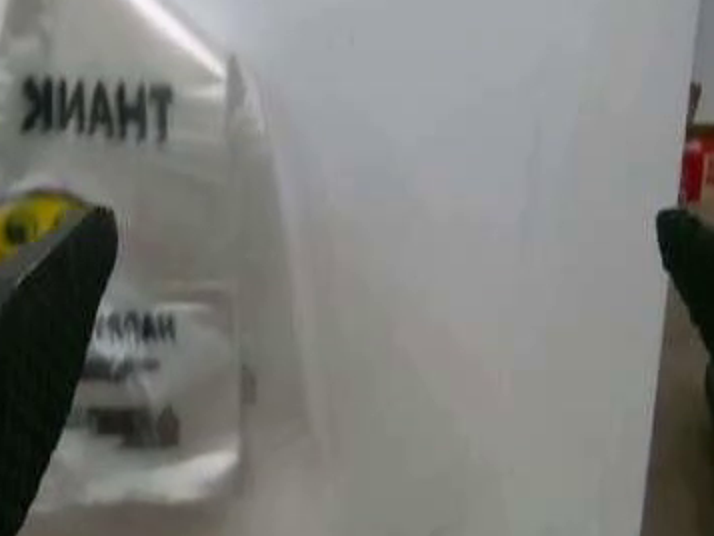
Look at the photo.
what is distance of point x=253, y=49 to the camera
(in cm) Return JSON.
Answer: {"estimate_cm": 50.6}
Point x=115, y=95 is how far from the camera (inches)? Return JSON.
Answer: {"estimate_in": 19.3}
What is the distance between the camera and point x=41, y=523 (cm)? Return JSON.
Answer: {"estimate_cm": 59.5}
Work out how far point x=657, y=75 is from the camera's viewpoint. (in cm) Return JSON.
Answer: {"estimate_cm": 51.7}
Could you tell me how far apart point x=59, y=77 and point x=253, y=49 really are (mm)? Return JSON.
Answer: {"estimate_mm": 156}
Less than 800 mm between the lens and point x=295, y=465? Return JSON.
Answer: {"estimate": true}
